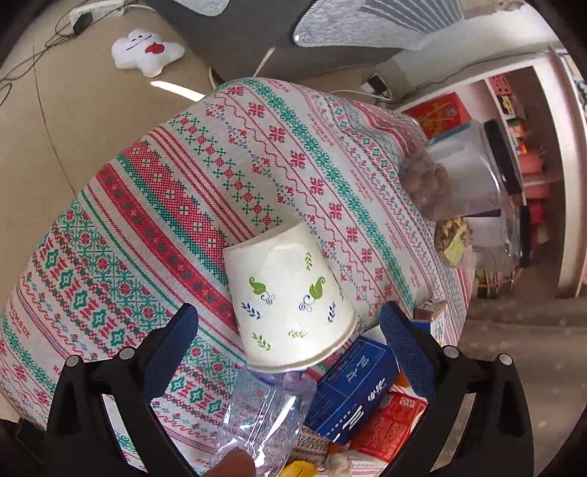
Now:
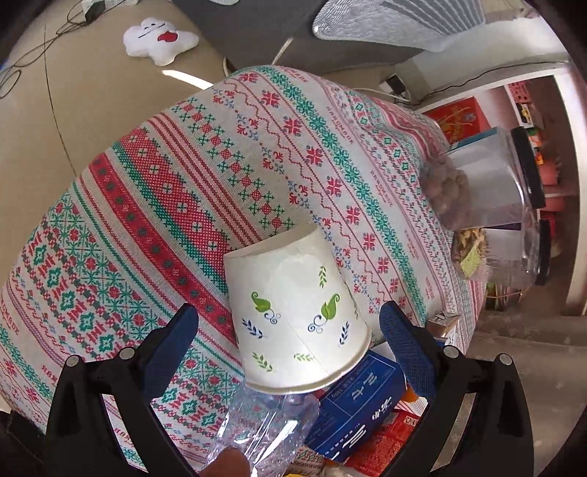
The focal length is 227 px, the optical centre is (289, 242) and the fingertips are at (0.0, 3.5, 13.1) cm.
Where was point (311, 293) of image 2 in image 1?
[300, 276]
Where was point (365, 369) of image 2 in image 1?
[357, 353]
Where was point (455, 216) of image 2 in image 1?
[436, 208]
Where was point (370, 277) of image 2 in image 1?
[355, 267]
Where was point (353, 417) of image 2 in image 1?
[350, 397]
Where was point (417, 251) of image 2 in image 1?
[399, 242]
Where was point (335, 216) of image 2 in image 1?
[319, 212]
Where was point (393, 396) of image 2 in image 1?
[387, 378]
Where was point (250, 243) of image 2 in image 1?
[244, 239]
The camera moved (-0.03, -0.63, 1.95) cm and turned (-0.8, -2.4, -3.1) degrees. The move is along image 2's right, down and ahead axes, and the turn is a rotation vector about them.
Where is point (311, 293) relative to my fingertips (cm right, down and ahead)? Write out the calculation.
In image 1: (300, 276)
Lens distortion: small
Corrected for the turn = (300, 276) rotated by (0.8, 2.4, 3.1) degrees = (308, 274)
Parallax in y = 274 - 293 = -19 px
Pixels from centre = 274 - 242 = 32 px
Depth = (focal length × move down - pixels from centre × move ahead) / parallax = (227 × (-0.63) - 32 × 1.95) / (-19) = (-143.01 - 62.4) / (-19) = -205.41 / (-19) = 10.8 cm
Right of the camera = (x - centre x) × depth / focal length = (311 - 289) × 10.8 / 227 = 1.0 cm
Down from the camera = (y - centre y) × depth / focal length = (293 - 242) × 10.8 / 227 = 2.4 cm
From the fingertips = (right, down, depth) - fingertips = (1.0, 2.4, 10.8) - (0.0, 3.5, 13.1) = (1.0, -1.1, -2.3) cm
Would closing now pinch that exact spot? maybe
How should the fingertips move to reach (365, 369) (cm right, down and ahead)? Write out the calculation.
In image 1: (357, 353)
Lens distortion: too large to triangulate
Depth by eye ≈ 17.6 cm
Right of the camera ≈ 7.0 cm
Down from the camera ≈ 11.6 cm
From the fingertips = (right, down, depth) - fingertips = (7.0, 11.6, 17.6) - (0.0, 3.5, 13.1) = (7.0, 8.1, 4.5) cm
Would closing now pinch that exact spot? no
